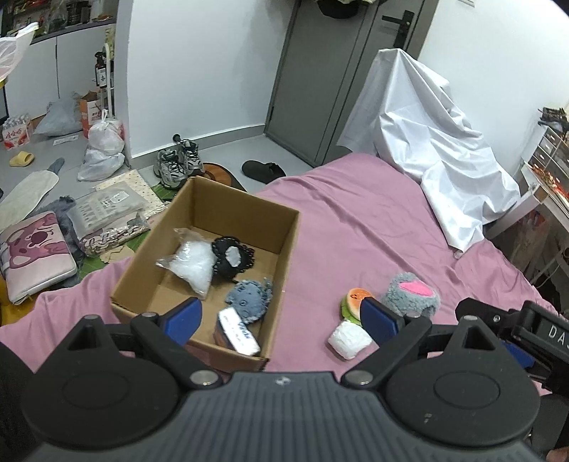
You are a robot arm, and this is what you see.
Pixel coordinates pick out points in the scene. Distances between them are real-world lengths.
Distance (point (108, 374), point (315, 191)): 46.8 centimetres
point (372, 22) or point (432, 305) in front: point (432, 305)
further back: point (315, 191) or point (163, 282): point (315, 191)
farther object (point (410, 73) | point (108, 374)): point (410, 73)
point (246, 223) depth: 34.6 centimetres
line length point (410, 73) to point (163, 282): 83.0 centimetres
